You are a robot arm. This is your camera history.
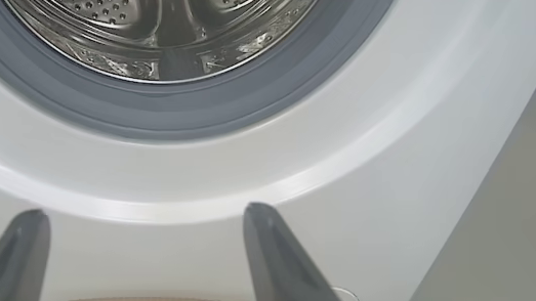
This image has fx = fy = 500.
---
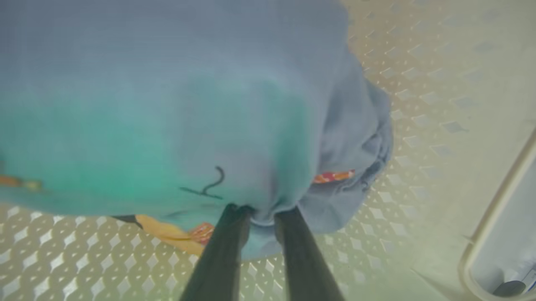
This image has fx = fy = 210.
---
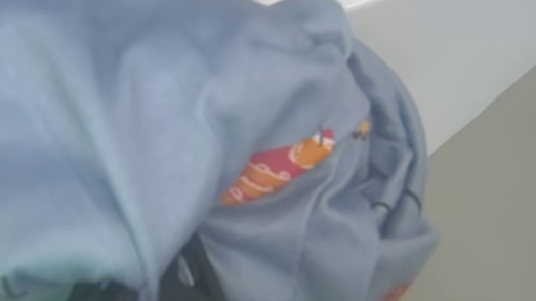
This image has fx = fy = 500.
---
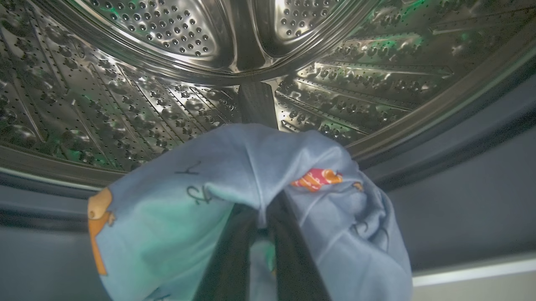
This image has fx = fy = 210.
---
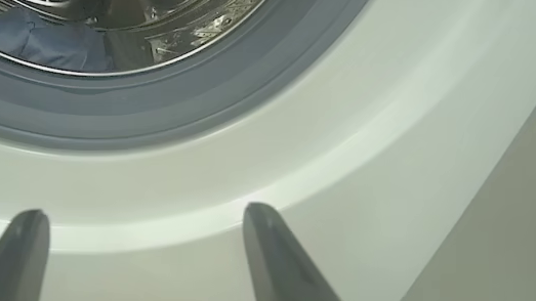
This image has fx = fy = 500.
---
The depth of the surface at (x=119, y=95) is 32.0 centimeters.
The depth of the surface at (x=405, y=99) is 35.0 centimeters.
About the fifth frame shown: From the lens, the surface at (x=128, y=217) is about 35.4 centimeters away.
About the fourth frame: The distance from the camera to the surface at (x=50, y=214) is 12.2 centimeters.
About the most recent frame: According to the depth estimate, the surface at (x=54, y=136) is 30.3 centimeters from the camera.
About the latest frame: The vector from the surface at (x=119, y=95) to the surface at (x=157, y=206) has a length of 8.7 centimeters.
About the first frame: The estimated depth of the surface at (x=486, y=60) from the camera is 41.5 centimeters.
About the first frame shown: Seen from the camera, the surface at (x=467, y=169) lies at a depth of 48.0 centimeters.
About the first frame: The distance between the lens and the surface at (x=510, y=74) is 42.9 centimeters.
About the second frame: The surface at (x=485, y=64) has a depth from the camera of 26.5 centimeters.
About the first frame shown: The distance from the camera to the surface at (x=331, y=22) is 39.6 centimeters.
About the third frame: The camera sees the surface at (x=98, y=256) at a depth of 7.6 centimeters.
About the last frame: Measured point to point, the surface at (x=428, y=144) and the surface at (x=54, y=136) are 24.9 centimeters apart.
